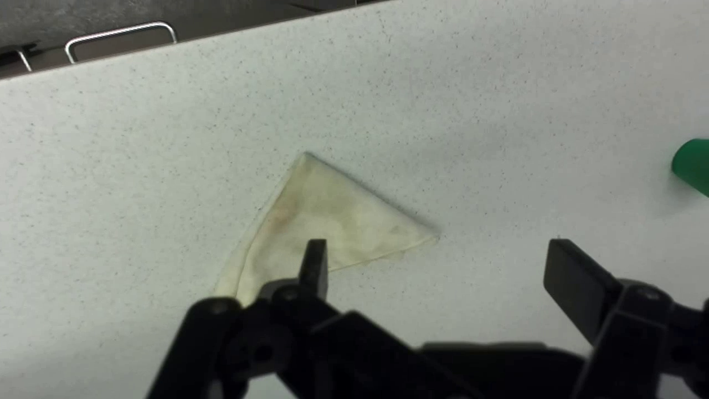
How do the surface at (420, 276) and the surface at (237, 279) compare, which is closer to the camera?
[A] the surface at (420, 276) [B] the surface at (237, 279)
-> B
How do the surface at (440, 197) and the surface at (481, 62) compare, which is closer to the camera?
[A] the surface at (481, 62) [B] the surface at (440, 197)
-> A
How do the surface at (55, 259) and the surface at (385, 277) compare, which is closer to the camera?
[A] the surface at (385, 277) [B] the surface at (55, 259)
-> B
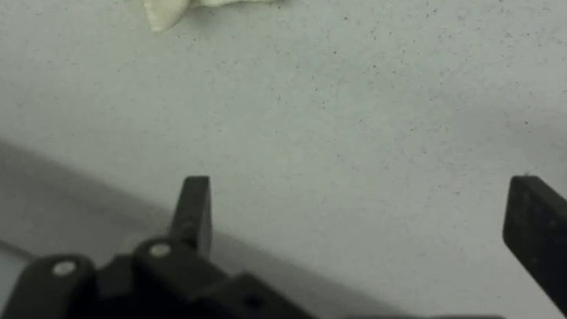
How do the surface at (273, 76) and the surface at (297, 213) compare, which is closer to the camera?
[A] the surface at (273, 76) [B] the surface at (297, 213)
-> A
How do the surface at (393, 39) and the surface at (275, 224) compare, which is closer to the camera?
[A] the surface at (393, 39) [B] the surface at (275, 224)
-> A
How do the surface at (127, 175) and the surface at (206, 3) compare, which is closer to the camera?
[A] the surface at (206, 3) [B] the surface at (127, 175)
-> A
